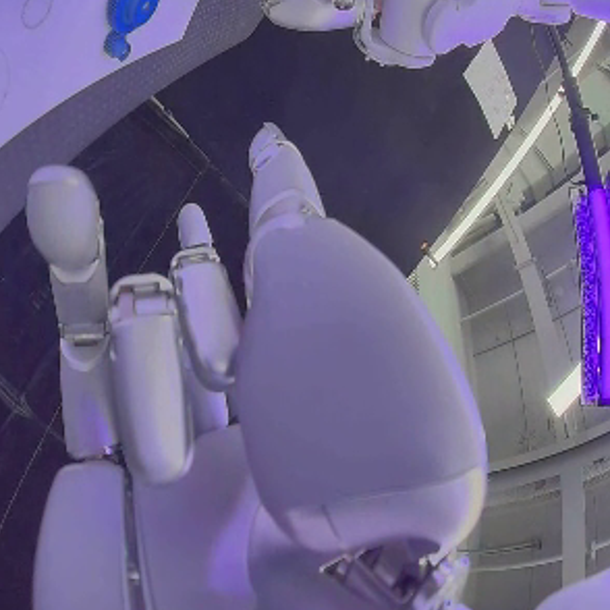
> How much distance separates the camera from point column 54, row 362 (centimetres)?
54.1 centimetres
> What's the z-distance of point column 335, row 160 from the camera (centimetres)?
94.7 centimetres
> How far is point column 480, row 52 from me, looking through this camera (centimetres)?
82.4 centimetres
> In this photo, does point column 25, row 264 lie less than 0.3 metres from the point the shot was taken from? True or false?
false
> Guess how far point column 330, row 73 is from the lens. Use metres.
0.809 metres
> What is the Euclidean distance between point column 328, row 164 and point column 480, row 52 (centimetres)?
75.9 centimetres
